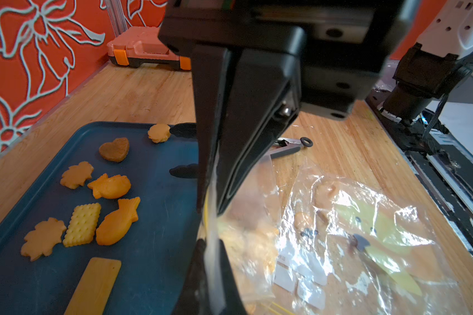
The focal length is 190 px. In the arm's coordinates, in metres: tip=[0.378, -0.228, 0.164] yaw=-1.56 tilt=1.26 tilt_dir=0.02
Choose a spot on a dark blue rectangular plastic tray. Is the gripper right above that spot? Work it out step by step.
Dark blue rectangular plastic tray: pixel (3, 284)
Where the gripper would land: (213, 248)
Gap right in the image ≈ -0.229 m
Gap up in the image ≈ 0.010 m (as if seen from straight overhead; perspective puts the point's pixel below the landing spot)
Image right, in the arm's axes = (cos(yaw), sin(yaw)) = (cos(-1.56), sin(-1.56)) = (0.011, -1.000)
Image up, in the arm's axes = (-sin(yaw), cos(yaw)) = (1.000, 0.011)
Move = gap right × image right + gap up × image up = -0.229 × (0.011, -1.000) + 0.010 × (1.000, 0.011) = (0.007, 0.229) m
New position = tip + move = (0.378, -0.228) + (0.007, 0.229) = (0.385, 0.001) m
Length of the move = √(0.007² + 0.229²) = 0.229 m
Lined up (within 0.02 m)? 0.229 ≥ 0.02, so no
